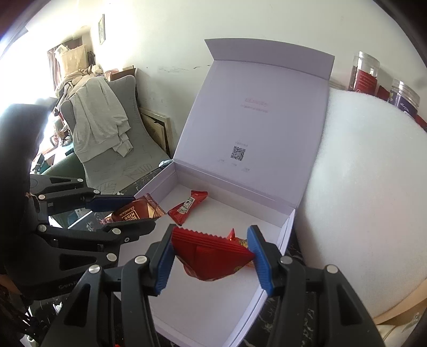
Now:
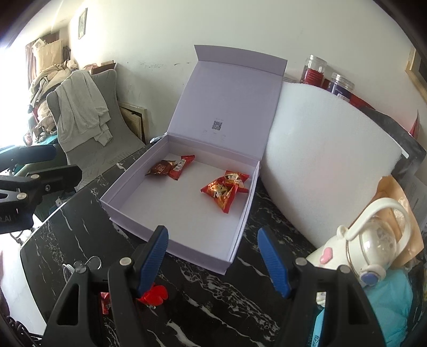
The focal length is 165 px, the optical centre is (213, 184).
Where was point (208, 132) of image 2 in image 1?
[226, 162]
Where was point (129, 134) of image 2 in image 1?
[151, 144]
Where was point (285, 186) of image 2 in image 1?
[324, 250]
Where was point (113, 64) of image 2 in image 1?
[134, 69]
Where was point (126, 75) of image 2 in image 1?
[147, 81]
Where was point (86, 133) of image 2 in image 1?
[104, 143]
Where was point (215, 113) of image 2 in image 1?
[235, 135]
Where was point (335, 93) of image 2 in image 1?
[401, 109]
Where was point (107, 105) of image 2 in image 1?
[127, 113]
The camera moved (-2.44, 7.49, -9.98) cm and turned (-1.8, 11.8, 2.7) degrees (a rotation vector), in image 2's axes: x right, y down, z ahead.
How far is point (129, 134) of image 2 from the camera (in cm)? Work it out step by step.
In image 1: (151, 144)
Lens distortion: too large to triangulate
Estimated depth ~ 89.0 cm
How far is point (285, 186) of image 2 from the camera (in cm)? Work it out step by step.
In image 1: (324, 250)
Lens distortion: too large to triangulate
Estimated depth ~ 30.6 cm
